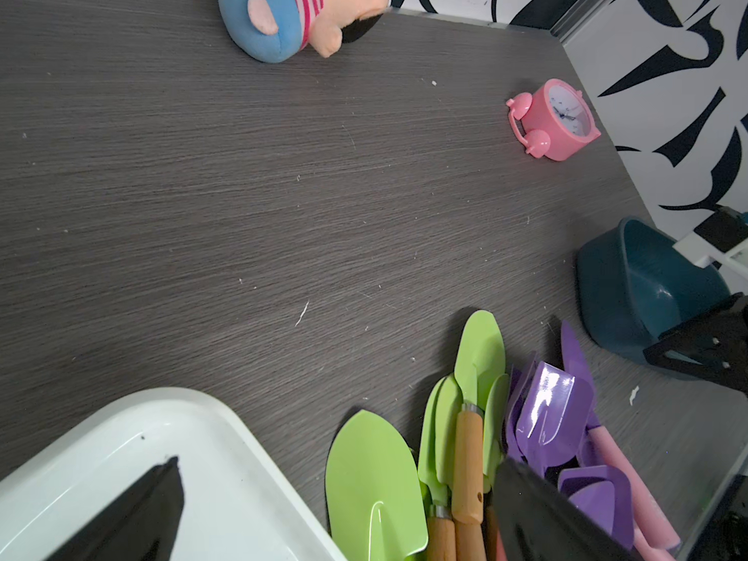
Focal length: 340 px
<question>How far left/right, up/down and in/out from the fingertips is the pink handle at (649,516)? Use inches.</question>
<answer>Right by 11.8 inches, down by 9.1 inches, forward by 5.2 inches</answer>
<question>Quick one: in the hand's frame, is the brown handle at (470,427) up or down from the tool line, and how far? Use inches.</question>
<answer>Down by 5.3 inches</answer>
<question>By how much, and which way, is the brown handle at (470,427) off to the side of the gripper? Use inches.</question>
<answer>Right by 4.6 inches</answer>
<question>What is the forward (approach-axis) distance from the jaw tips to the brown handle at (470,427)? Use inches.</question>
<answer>5.7 inches</answer>
